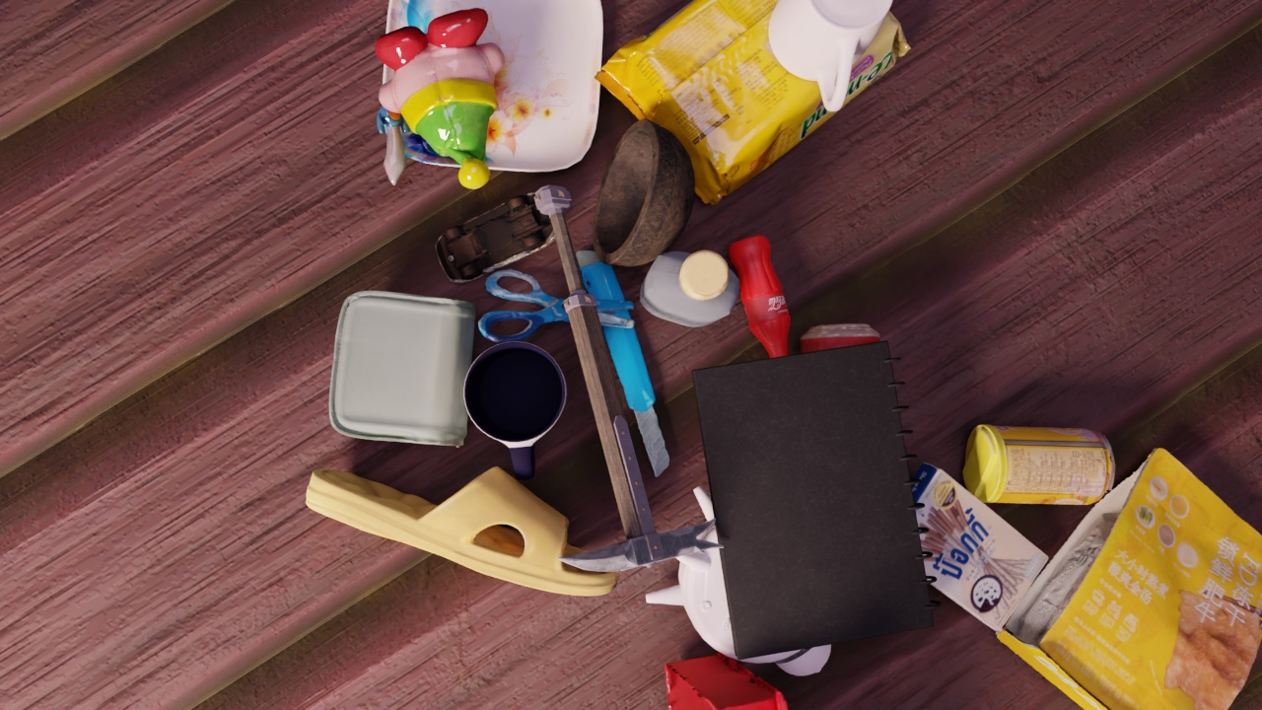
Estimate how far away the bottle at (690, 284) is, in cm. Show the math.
Endpoints: (640, 290), (739, 290)
Actual size ≈ 7.9 cm
Size in pixels = 739 - 640 = 99 px
Focal length ≈ 900 px
Depth = focal length * actual size / size in pixels = 900 * 7.9 / 99 = 71.8 cm
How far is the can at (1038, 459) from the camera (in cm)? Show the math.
Endpoints: (963, 463), (1114, 469)
Actual size ≈ 13.1 cm
Size in pixels = sqrt((1114 - 963)^2 + (469 - 463)^2) = 151 px
Depth = focal length * actual size / size in pixels = 900 * 13.1 / 151 = 78.1 cm
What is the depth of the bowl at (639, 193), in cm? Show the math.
Endpoints: (669, 131), (612, 265)
Actual size ≈ 12.1 cm
Size in pixels = sqrt((669 - 612)^2 + (265 - 131)^2) = 146 px
Depth = focal length * actual size / size in pixels = 900 * 12.1 / 146 = 74.6 cm
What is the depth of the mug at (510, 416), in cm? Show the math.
Endpoints: (520, 341), (520, 480)
Actual size ≈ 11.4 cm
Size in pixels = 480 - 341 = 139 px
Depth = focal length * actual size / size in pixels = 900 * 11.4 / 139 = 73.8 cm
